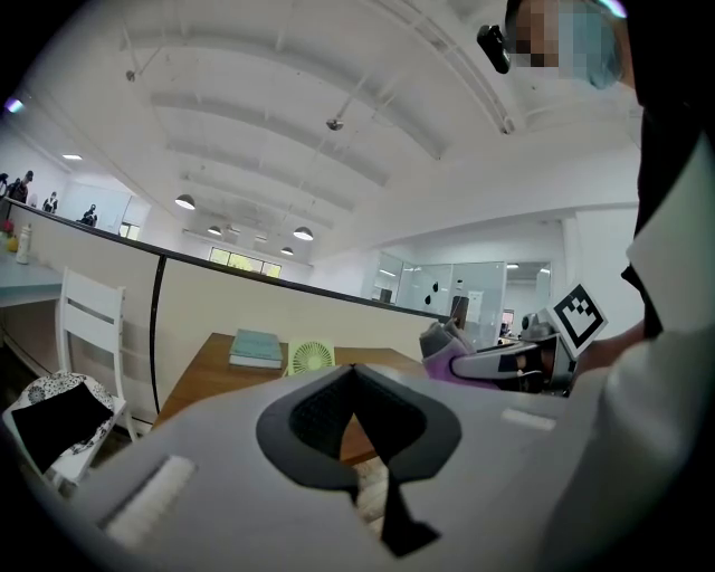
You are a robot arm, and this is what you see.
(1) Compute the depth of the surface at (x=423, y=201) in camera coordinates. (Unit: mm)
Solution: 2499 mm.
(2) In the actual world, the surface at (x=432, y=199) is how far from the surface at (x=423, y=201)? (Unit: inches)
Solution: 7.1 in.
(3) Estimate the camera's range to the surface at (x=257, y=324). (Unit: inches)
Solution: 26.6 in.
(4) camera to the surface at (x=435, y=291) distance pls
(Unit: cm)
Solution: 412.2 cm.
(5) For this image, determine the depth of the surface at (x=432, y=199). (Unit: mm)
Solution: 2343 mm.
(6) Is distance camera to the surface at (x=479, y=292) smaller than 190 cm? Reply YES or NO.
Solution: NO.
